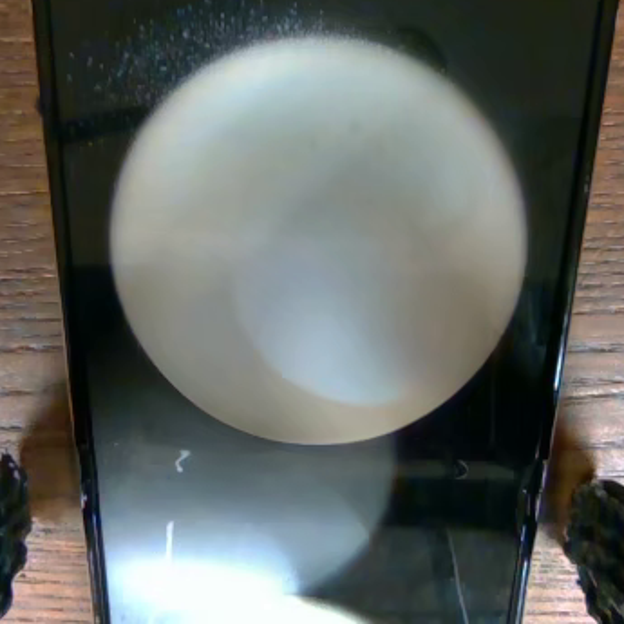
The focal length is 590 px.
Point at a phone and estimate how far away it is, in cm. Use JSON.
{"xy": [380, 525], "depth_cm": 9.8}
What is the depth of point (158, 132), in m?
0.082
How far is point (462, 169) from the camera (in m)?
0.082
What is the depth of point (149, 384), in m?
0.092
